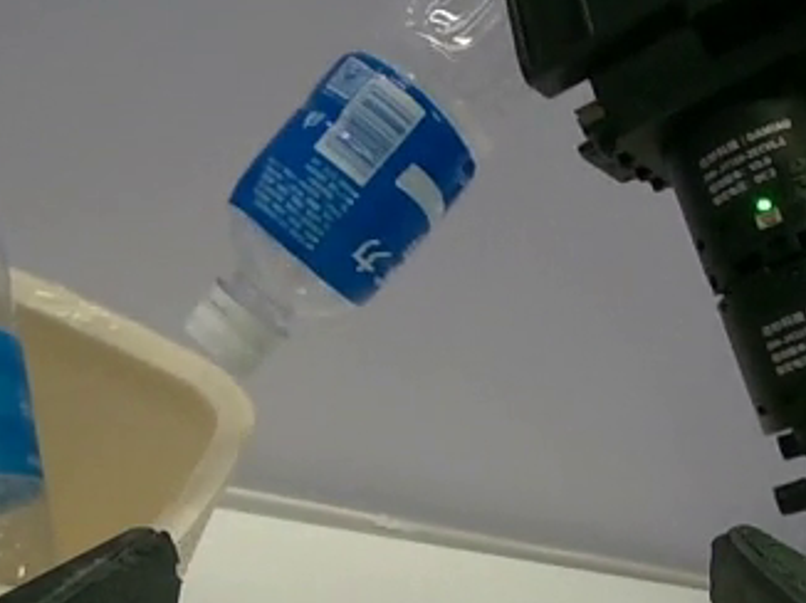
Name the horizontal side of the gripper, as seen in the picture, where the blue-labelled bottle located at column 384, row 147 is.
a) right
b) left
b) left
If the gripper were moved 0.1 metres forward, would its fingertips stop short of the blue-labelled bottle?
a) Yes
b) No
a) Yes
